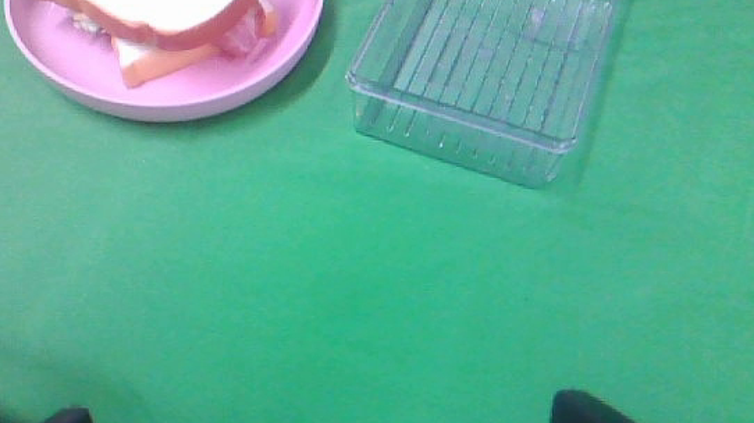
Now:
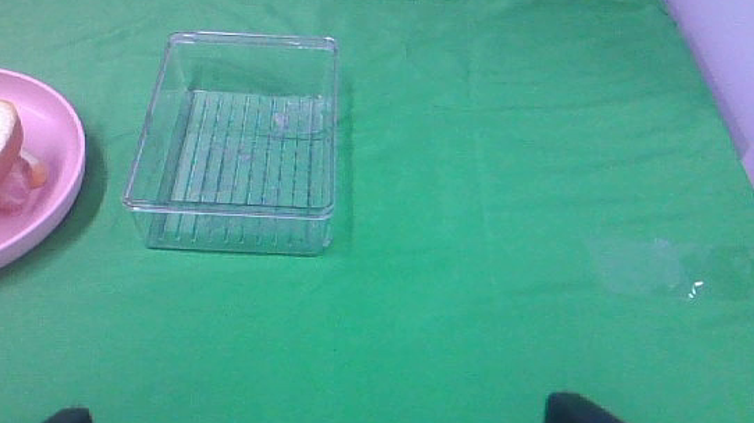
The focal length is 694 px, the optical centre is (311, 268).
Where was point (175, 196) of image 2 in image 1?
[399, 83]
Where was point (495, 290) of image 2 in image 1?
[733, 286]
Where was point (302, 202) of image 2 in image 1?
[536, 123]
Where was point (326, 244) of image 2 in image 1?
[549, 178]
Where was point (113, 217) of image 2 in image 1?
[331, 88]
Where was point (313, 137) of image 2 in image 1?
[570, 47]
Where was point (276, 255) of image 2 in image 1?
[489, 175]
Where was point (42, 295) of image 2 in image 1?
[246, 154]
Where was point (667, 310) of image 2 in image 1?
out of view
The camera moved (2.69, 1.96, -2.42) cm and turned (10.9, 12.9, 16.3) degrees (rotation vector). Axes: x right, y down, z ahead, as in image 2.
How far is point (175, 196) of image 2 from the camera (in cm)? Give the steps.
Match in image 1: (399, 83)
Lens distortion: small
Without the rotation = (399, 83) rotated by (-10.9, -12.9, -16.3) degrees = (208, 223)
Shift in x = 208 - 175 = 33 px
Pixels from centre = 208 - 311 = -103 px
Depth = (focal length × move right - pixels from centre × move ahead) / shift = (694 × 2.69 - (-103) × (-2.42)) / 33 = (1866.86 - 249.26) / 33 = 1617.6 / 33 = 49.0 cm
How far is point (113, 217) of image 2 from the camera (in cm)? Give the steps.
Match in image 1: (331, 88)
Lens distortion: small
Without the rotation = (331, 88) rotated by (-10.9, -12.9, -16.3) degrees = (143, 244)
Shift in x = 143 - 113 = 30 px
Pixels from centre = 143 - 311 = -168 px
Depth = (focal length × move right - pixels from centre × move ahead) / shift = (694 × 2.69 - (-168) × (-2.42)) / 30 = (1866.86 - 406.56) / 30 = 1460.3 / 30 = 48.7 cm
